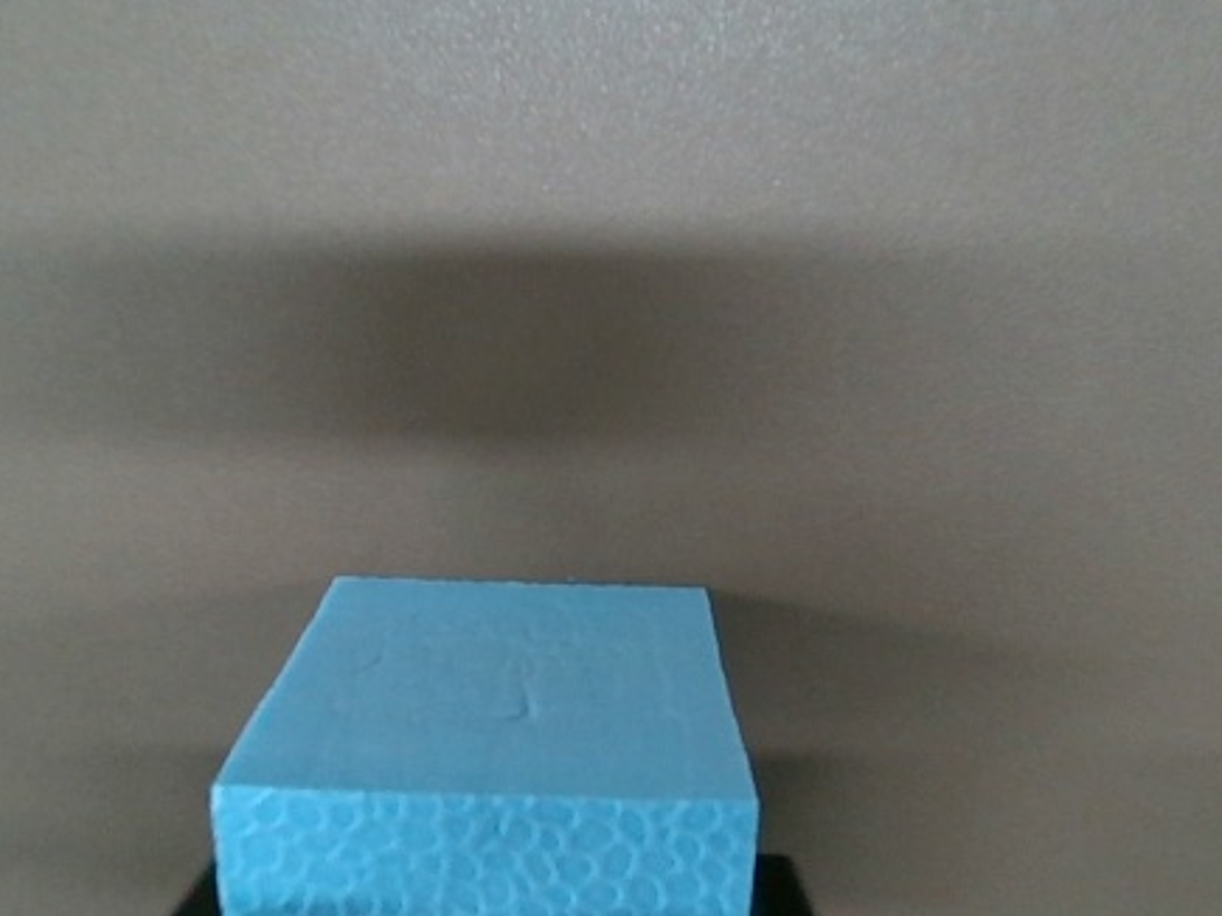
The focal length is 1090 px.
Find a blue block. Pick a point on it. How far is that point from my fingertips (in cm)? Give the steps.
Where the fingertips would meet: at (505, 898), depth ≈ 16.4 cm
Blue block: at (487, 805), depth ≈ 11.4 cm
Ahead = object depth - fingertip depth = 11.4 - 16.4 = -5.0 cm
Right of the fingertips ≈ 0.1 cm
Down from the fingertips ≈ -2.9 cm
Total distance = √(ahead² + right² + down²) = √((-5.0)² + 0.1² + (-2.9)²) = 5.8 cm
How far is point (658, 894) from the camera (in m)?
0.118
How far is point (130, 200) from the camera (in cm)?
14.7
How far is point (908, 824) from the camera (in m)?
0.176
